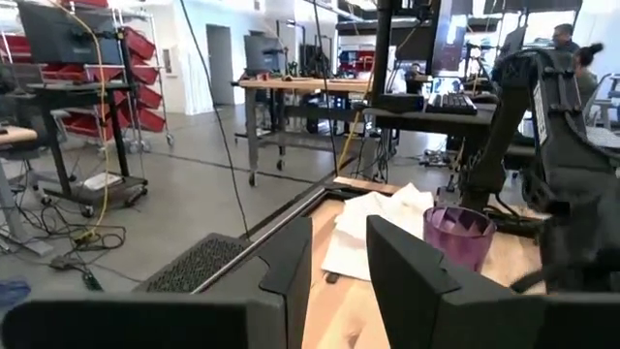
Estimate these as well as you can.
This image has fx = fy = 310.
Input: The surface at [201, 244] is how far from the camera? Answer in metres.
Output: 1.04 metres
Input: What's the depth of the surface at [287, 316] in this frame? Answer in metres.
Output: 0.06 metres
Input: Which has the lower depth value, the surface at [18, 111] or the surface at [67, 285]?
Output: The surface at [67, 285]
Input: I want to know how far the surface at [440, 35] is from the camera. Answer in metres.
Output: 1.04 metres
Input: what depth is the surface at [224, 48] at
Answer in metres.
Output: 5.76 metres
